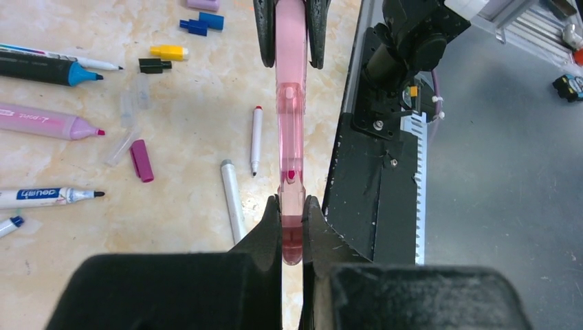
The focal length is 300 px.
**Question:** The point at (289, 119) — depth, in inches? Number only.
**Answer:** 4.8

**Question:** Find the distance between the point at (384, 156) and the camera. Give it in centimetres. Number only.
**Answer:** 38.1

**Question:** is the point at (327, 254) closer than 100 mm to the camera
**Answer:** yes

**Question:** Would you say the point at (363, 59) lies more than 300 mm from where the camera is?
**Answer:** yes

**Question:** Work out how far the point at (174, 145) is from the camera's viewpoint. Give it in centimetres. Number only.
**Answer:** 30.7

